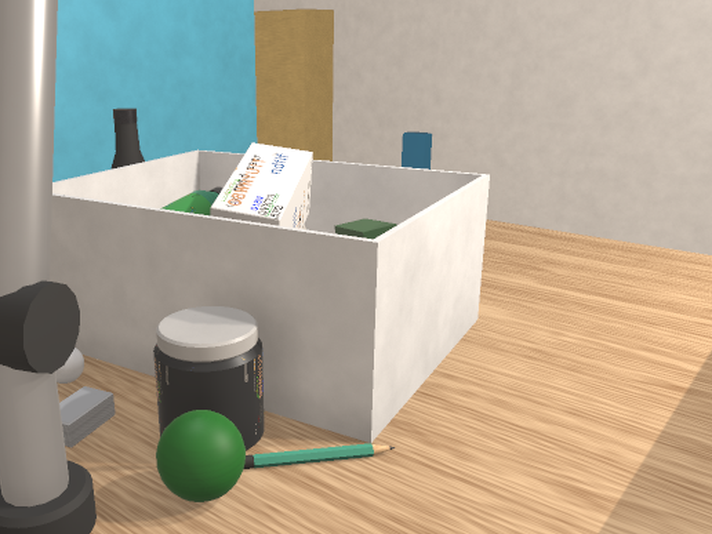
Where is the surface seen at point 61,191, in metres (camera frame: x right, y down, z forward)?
(-0.320, -0.083, 0.714)

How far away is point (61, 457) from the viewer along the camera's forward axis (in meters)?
0.422

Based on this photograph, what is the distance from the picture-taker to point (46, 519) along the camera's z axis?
405 mm

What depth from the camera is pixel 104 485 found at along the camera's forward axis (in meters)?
0.492

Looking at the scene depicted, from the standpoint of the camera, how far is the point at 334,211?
0.856 metres

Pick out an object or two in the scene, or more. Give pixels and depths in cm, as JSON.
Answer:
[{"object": "jar", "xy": [211, 367], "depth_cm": 49.9}, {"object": "ball", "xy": [200, 456], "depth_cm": 45.0}]

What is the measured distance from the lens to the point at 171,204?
0.658 metres

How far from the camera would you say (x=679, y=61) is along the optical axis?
2642 millimetres

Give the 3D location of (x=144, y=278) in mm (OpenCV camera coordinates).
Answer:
(-199, 10, 625)

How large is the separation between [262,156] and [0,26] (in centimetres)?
32.5

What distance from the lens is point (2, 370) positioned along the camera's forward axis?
38.1 centimetres

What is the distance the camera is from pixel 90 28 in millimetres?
1147

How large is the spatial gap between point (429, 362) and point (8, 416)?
398 mm

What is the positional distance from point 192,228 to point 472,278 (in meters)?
0.330
